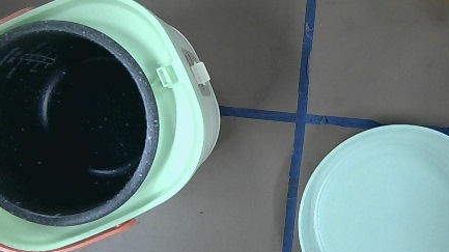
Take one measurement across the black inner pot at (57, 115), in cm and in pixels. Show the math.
True size ≈ 14.3 cm
Edge pixels: (57, 21), (57, 224)
Size in pixels = 224 - 21 = 203 px
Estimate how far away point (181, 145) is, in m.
0.348
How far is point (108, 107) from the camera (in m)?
0.437
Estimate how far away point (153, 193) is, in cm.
35.2
